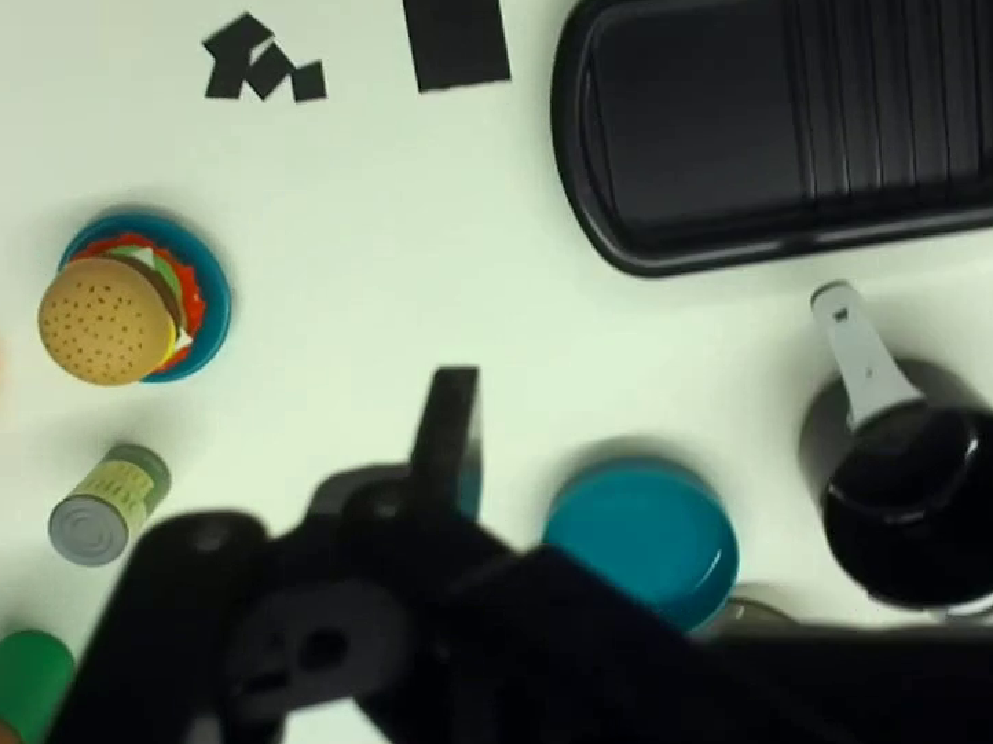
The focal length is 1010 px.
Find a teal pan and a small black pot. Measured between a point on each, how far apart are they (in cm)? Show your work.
Teal pan: at (649, 541), depth ~ 60.0 cm
Small black pot: at (934, 509), depth ~ 57.6 cm
Gap across the image ~ 16.2 cm
Depth gap = 60.0 - 57.6 = 2.4 cm
Total distance = sqrt(gap across the image**2 + depth gap**2) = sqrt(16.2**2 + 2.4**2) = 16.4 cm
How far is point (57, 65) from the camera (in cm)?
53.9
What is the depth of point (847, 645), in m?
0.095
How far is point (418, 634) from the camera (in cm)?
10.5
